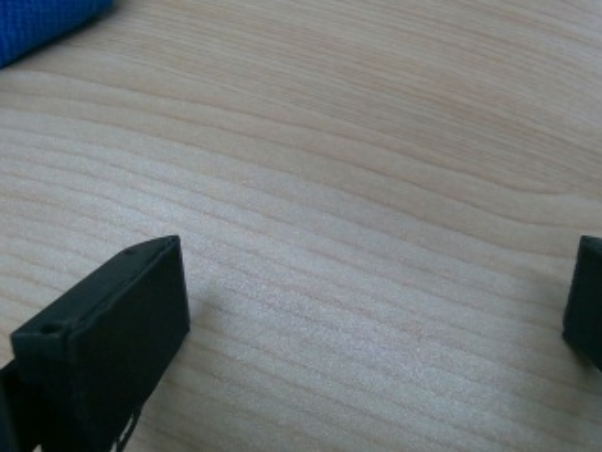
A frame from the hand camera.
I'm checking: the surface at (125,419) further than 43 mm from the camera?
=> Yes
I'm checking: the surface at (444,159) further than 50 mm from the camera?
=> Yes
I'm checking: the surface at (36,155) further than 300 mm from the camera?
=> No
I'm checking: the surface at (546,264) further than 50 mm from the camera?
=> Yes
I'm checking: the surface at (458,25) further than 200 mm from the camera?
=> No
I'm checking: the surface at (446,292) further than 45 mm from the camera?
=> Yes
